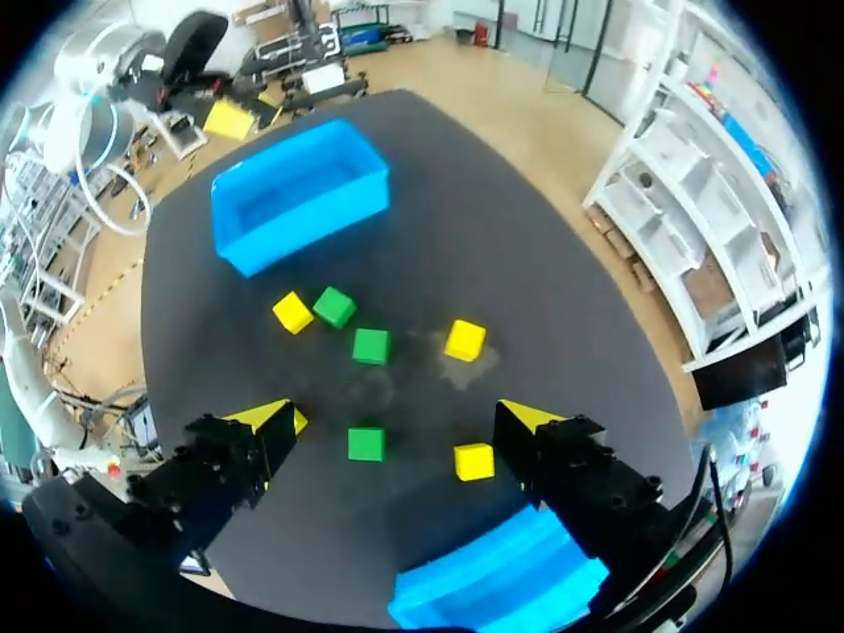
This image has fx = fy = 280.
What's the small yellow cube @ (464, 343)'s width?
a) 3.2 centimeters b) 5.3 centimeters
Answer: a
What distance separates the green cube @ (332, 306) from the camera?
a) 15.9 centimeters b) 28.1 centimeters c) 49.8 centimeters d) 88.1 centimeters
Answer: b
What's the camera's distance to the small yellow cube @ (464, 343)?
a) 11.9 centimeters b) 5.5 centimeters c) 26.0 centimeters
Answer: c
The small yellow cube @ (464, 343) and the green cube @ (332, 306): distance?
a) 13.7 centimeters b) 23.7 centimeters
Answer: a
